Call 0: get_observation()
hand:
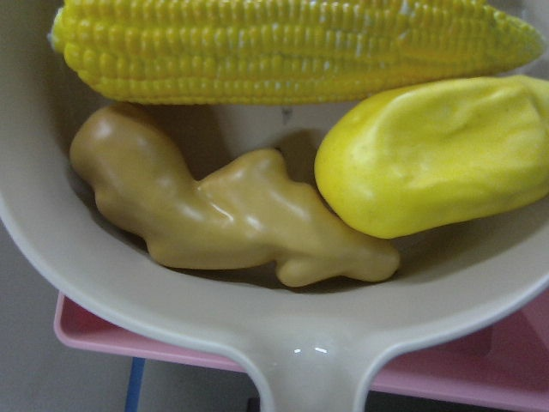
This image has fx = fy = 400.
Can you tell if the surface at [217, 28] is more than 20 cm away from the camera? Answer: no
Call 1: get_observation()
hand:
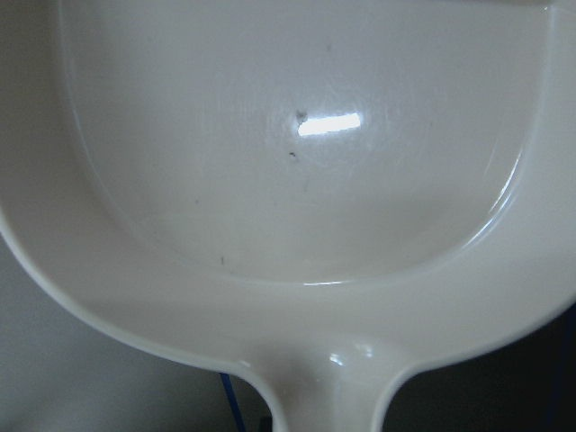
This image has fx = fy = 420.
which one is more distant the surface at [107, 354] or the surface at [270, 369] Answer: the surface at [107, 354]
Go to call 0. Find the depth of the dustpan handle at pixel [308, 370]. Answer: ~12.9 cm
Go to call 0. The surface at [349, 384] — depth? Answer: ~12.4 cm
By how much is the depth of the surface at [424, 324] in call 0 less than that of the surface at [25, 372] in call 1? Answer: 38.5 cm
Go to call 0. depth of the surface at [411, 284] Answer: ~15.7 cm
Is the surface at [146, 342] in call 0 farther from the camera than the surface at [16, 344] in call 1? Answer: no
